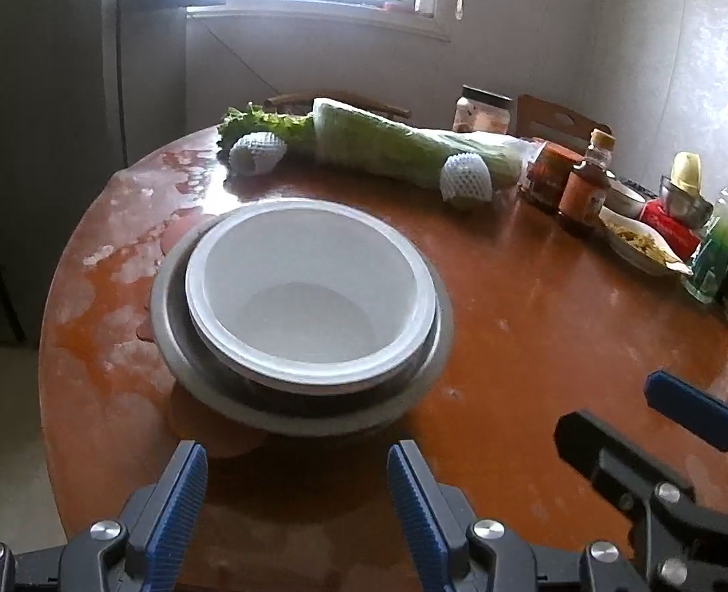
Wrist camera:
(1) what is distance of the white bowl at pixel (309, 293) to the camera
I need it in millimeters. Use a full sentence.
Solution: The white bowl at pixel (309, 293) appears at a camera distance of 227mm.
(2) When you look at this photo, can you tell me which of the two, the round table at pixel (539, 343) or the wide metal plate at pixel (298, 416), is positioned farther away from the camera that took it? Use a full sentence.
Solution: Of the round table at pixel (539, 343) and the wide metal plate at pixel (298, 416), the more distant from the viewpoint is the round table.
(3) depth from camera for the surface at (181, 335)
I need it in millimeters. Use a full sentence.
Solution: In camera coordinates, the surface at (181, 335) has a depth of 159mm.
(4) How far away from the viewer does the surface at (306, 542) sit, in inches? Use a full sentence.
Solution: The distance between the lens and the surface at (306, 542) is 6.1in.
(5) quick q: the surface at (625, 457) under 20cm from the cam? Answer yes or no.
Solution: Yes
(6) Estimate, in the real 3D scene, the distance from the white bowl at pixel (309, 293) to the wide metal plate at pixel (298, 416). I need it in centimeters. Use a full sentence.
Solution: From the white bowl at pixel (309, 293) to the wide metal plate at pixel (298, 416) it is 9.1cm.
